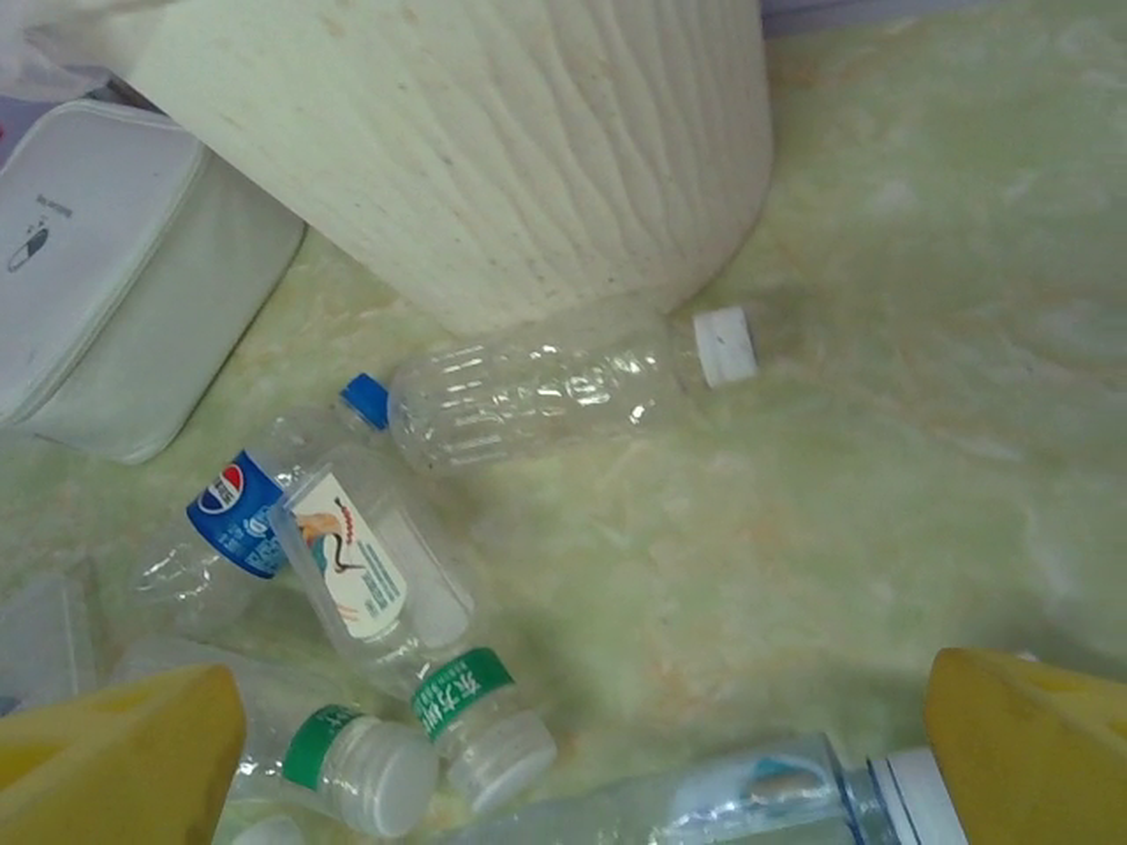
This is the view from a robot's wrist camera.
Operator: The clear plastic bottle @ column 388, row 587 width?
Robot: 5.6cm.
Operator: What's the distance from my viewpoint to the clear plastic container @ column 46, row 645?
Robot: 41.6cm.
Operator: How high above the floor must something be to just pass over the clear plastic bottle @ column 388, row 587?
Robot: 6.2cm.
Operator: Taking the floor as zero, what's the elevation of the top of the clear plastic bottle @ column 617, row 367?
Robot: 6.0cm.
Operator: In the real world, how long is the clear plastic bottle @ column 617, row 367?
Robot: 16.5cm.
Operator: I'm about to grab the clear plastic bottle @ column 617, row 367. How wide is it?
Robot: 5.5cm.
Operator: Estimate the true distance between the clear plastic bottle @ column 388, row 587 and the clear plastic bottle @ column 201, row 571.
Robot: 11.8cm.
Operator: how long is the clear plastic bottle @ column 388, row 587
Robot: 16.2cm.
